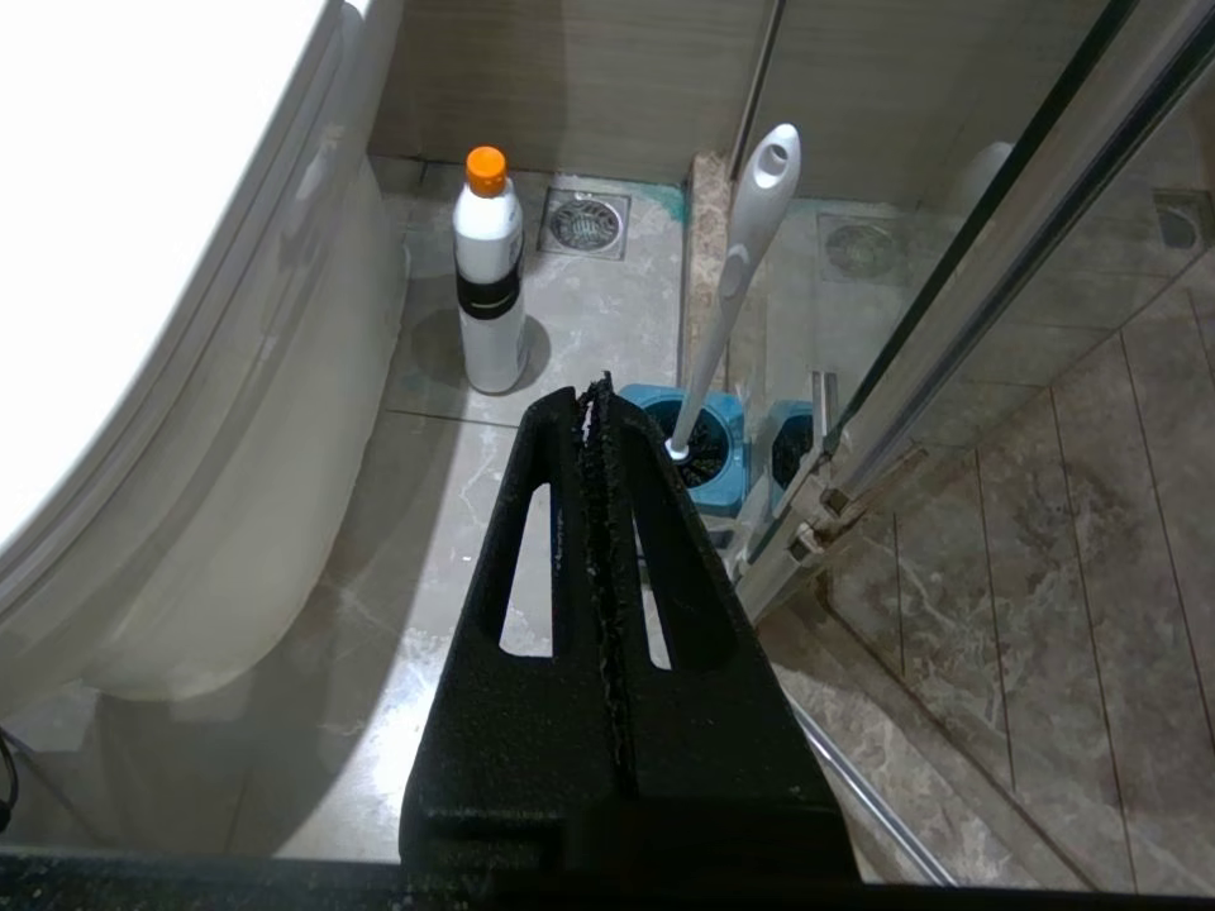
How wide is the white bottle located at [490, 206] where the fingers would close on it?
That'd be about 5.4 centimeters.
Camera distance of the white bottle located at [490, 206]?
The white bottle located at [490, 206] sits about 63.5 centimeters away.
